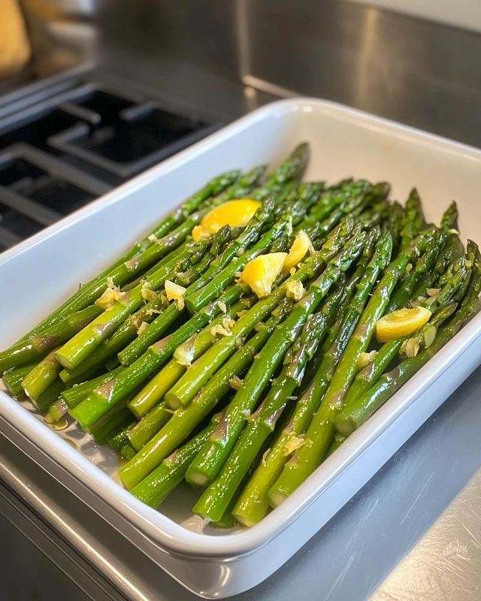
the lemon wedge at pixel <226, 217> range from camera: 55.3 cm
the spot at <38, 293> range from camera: 51.5 cm
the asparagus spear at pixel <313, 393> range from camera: 44.6 cm
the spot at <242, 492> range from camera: 42.5 cm
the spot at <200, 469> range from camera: 42.0 cm
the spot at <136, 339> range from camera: 47.2 cm
